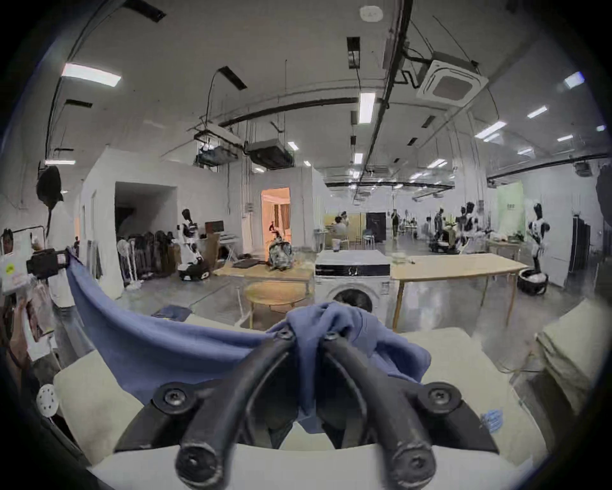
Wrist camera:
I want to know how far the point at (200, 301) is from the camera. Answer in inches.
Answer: The point at (200, 301) sits about 98 in away.
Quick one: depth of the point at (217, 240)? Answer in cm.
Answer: 475 cm, roughly.
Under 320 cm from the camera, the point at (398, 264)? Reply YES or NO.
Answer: YES.
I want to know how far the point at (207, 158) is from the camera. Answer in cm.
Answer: Close to 485 cm.
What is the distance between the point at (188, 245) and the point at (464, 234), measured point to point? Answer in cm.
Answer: roughly 604 cm
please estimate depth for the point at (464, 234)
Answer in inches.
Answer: It's 116 in away.
